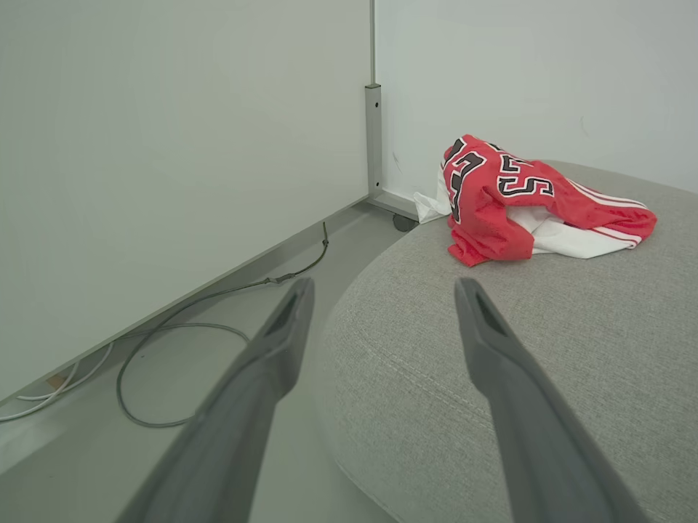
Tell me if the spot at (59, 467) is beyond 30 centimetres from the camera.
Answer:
yes
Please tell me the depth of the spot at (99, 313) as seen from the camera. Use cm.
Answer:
60.2 centimetres
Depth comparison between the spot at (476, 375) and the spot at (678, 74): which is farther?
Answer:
the spot at (678, 74)
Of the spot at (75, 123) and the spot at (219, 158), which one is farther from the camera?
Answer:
the spot at (219, 158)
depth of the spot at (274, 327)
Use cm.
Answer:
8.6 centimetres
